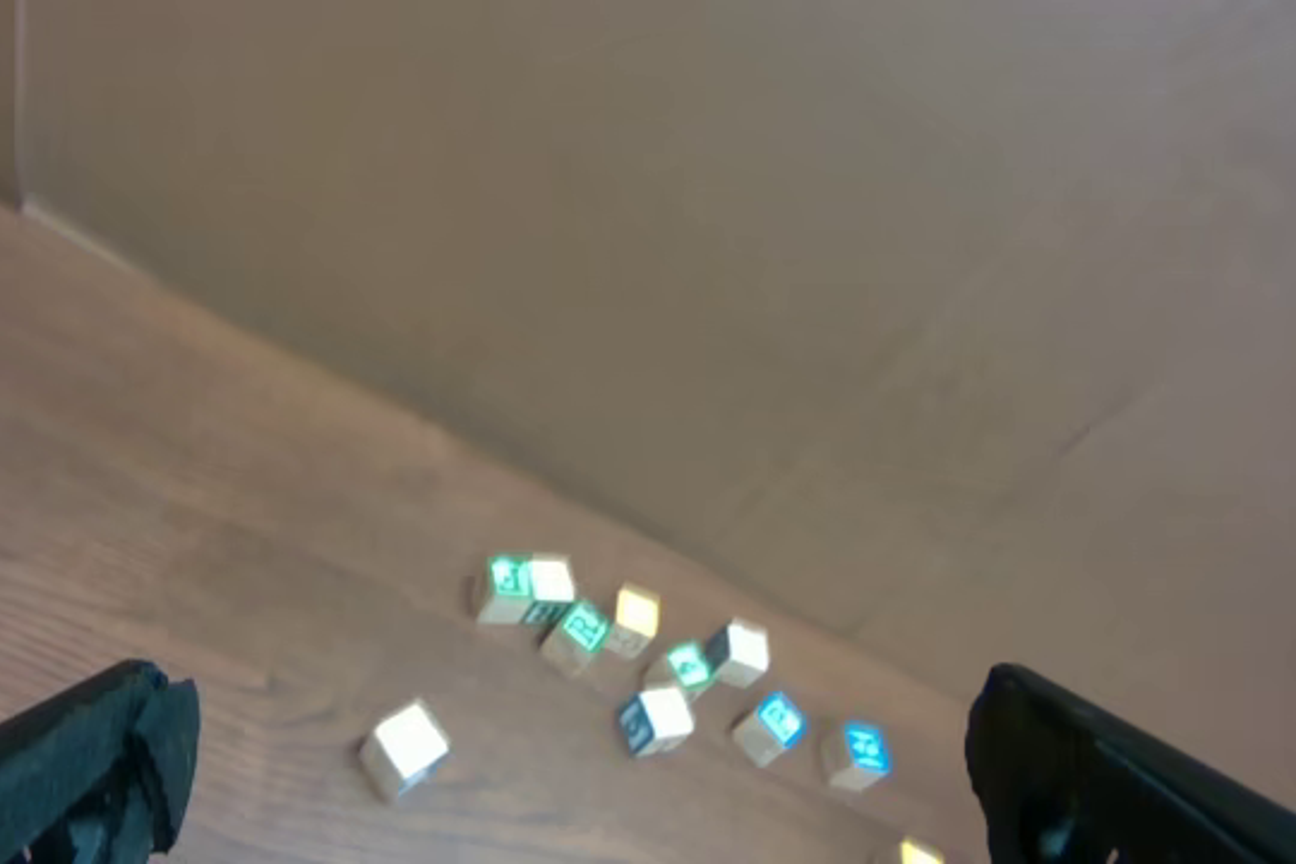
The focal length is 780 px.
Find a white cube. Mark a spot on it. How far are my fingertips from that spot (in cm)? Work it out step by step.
Where the fingertips would meet: at (547, 710), depth ≈ 9.5 cm
White cube: at (404, 747), depth ≈ 39.8 cm
Forward = object depth − fingertip depth = 39.8 − 9.5 = 30.3 cm
Right of the fingertips ≈ -7.6 cm
Down from the fingertips ≈ 12.7 cm
Straight-line distance = √(forward² + right² + down²) = √(30.3² + (-7.6)² + 12.7²) = 33.7 cm
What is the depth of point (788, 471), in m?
0.59
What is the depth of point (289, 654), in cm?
43.8
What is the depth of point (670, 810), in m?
0.47
